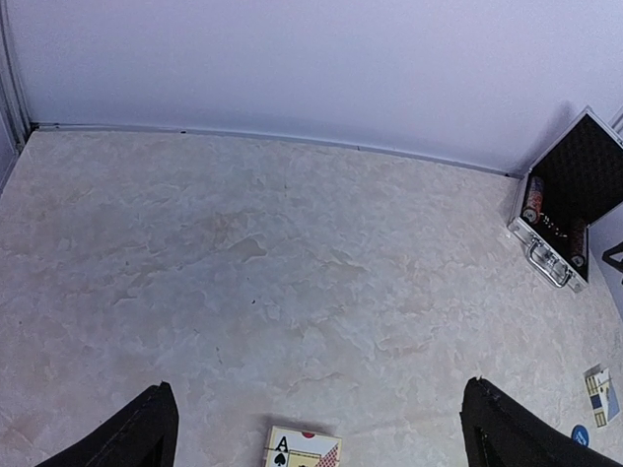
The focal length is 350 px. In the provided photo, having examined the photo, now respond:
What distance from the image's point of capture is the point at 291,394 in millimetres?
309

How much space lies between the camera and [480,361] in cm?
38.8

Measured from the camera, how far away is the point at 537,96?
53.2 centimetres

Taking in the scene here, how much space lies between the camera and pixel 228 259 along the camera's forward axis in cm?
37.4

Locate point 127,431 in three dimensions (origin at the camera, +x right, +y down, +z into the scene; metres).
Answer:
(-0.044, 0.048, 0.067)

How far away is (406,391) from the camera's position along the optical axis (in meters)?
0.341

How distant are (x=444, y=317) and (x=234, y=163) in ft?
1.125

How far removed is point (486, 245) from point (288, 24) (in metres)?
0.444

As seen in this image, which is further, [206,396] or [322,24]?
[322,24]

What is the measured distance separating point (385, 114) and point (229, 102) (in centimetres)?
25.1

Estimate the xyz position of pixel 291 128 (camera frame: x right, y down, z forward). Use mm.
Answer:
(-32, -167, 538)

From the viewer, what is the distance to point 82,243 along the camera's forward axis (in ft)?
1.077

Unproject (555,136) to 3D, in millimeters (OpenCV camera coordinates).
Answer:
(546, -218, 628)

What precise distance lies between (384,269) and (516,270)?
0.259 m

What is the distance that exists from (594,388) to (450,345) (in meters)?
0.317

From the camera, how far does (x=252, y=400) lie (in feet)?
0.971

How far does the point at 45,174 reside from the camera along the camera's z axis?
358 millimetres

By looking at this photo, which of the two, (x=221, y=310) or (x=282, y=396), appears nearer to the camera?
(x=282, y=396)

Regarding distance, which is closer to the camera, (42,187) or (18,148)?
(42,187)

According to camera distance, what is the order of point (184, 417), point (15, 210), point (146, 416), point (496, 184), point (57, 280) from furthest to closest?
point (496, 184), point (15, 210), point (57, 280), point (184, 417), point (146, 416)

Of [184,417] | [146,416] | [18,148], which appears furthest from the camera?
[18,148]

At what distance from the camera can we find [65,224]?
334 millimetres

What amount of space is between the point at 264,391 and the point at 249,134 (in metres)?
0.385
